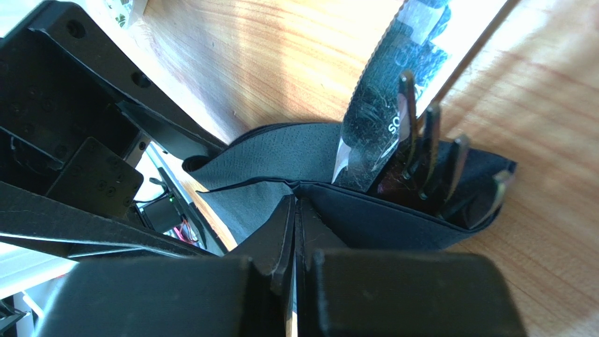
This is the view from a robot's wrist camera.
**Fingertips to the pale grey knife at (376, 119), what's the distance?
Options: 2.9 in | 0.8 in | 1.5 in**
2.9 in

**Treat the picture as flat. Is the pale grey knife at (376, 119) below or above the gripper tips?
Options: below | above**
above

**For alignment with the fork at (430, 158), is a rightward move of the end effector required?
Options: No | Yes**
Yes

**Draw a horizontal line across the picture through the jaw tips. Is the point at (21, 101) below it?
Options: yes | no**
no

